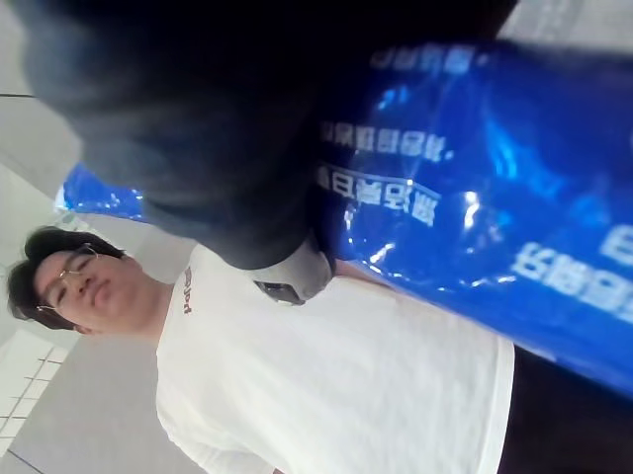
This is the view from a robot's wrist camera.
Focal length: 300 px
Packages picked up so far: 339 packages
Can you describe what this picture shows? A sideways view shows a person with glasses and a white T-shirt behind a dark-sleeved arm and a shiny blue plastic package with white writing.
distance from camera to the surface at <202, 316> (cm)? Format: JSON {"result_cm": 49.8}
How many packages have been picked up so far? 339 packages
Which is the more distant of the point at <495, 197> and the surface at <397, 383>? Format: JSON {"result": "surface at <397, 383>"}
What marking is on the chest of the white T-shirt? There is a small piece of reddish-brown lettering on it.
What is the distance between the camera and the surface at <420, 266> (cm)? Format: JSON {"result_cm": 6.7}
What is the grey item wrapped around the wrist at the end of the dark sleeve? It looks like a wristwatch or a similar band with a small dark face.
